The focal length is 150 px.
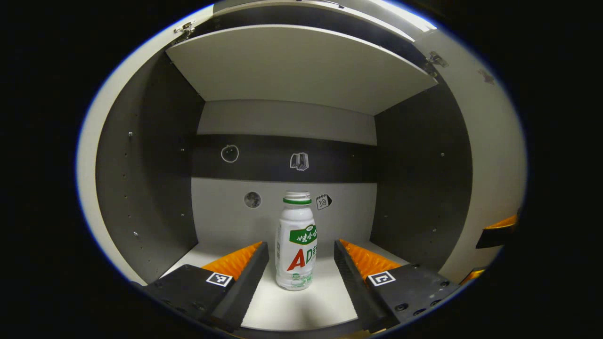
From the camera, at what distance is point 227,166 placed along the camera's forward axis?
0.322 metres

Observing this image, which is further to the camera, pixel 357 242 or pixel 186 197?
pixel 357 242

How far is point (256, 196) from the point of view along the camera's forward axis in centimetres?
33.2

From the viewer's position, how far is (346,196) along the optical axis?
0.371 meters

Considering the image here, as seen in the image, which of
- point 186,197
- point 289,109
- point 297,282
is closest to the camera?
point 297,282

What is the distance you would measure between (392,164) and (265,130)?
0.329 metres

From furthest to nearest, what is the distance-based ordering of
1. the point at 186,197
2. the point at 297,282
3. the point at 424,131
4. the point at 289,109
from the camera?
the point at 289,109, the point at 186,197, the point at 424,131, the point at 297,282

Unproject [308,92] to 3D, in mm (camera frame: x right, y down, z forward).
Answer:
(19, -211, 305)

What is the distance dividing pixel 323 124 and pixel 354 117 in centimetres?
10.4

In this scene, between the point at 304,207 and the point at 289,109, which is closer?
the point at 304,207

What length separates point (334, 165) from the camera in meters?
0.366

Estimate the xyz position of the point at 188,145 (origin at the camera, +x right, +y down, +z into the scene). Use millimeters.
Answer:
(-263, -70, 279)

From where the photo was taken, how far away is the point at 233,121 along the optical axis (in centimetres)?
32.9

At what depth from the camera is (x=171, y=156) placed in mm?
214

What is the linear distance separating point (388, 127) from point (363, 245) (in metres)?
0.385

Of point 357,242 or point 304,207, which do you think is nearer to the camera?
point 304,207

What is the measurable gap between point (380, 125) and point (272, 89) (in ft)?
1.023

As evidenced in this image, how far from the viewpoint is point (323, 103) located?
1.182ft

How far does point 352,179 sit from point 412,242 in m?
0.240

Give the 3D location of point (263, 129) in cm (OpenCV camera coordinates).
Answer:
(-8.9, -11.6, 34.1)

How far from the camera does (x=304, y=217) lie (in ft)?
0.609

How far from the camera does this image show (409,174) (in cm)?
27.3

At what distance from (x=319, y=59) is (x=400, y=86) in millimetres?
186
